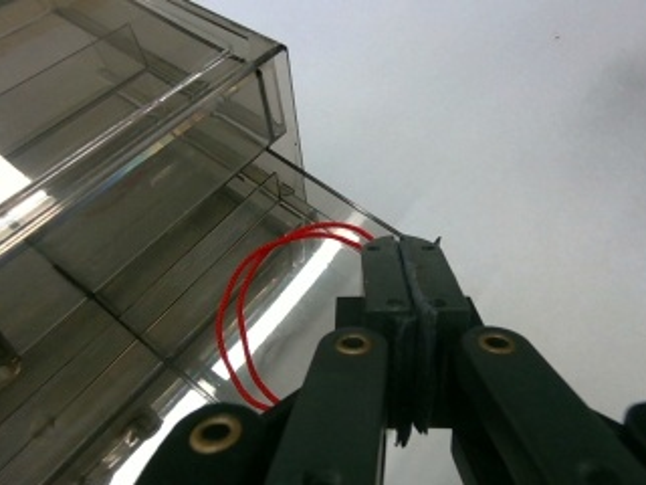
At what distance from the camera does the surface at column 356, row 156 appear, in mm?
258 mm
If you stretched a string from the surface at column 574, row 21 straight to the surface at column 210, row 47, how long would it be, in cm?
31.1 cm
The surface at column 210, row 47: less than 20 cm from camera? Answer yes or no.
yes
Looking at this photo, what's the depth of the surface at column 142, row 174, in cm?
11.4 cm
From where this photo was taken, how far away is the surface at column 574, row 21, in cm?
31.7 cm
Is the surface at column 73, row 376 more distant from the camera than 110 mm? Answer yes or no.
yes
